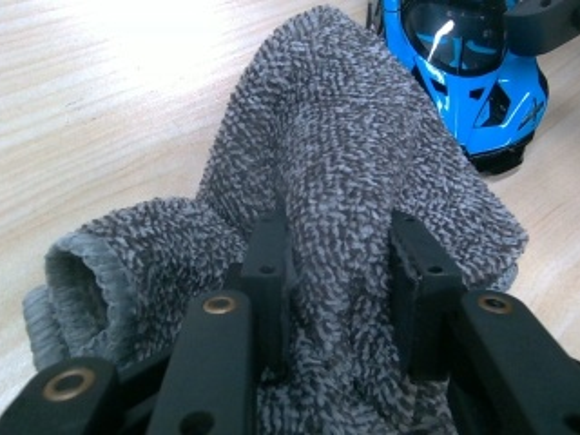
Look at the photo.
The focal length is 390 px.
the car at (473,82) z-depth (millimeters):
141
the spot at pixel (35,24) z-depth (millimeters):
162
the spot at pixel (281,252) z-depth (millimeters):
76
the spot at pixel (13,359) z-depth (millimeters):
105
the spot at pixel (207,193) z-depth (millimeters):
105
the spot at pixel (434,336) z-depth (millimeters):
70
